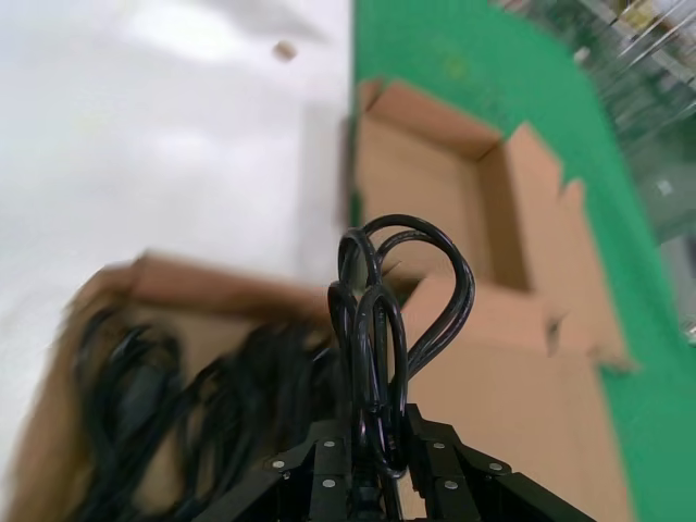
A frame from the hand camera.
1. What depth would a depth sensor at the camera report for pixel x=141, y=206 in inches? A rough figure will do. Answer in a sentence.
Pixel x=141, y=206 sits about 14 inches away.
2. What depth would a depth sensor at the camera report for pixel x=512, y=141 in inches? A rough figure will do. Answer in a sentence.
Pixel x=512, y=141 sits about 22 inches away.
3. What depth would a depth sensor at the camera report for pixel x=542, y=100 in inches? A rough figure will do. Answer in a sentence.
Pixel x=542, y=100 sits about 31 inches away.
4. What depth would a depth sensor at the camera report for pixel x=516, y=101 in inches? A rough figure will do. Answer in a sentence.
Pixel x=516, y=101 sits about 29 inches away.
